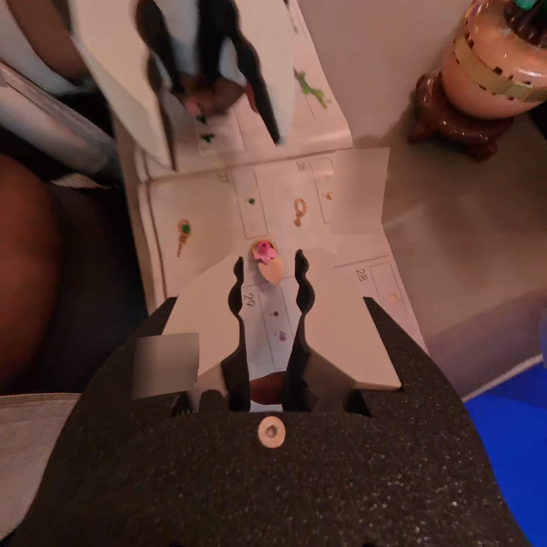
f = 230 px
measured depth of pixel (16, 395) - 15.4 cm
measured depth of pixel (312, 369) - 7.0 cm
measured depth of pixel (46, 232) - 18.2 cm
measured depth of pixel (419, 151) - 20.3 cm
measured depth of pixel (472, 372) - 16.0 cm
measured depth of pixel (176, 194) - 17.6 cm
